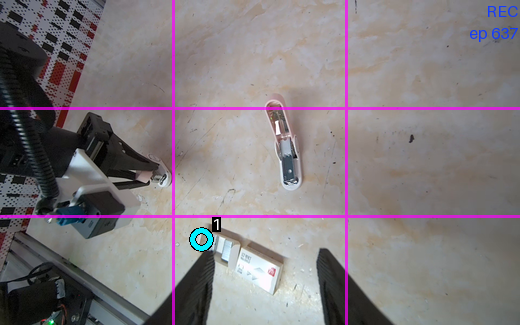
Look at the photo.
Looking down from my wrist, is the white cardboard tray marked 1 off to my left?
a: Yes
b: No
a: Yes
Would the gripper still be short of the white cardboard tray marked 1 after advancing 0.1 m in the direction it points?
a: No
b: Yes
b: Yes
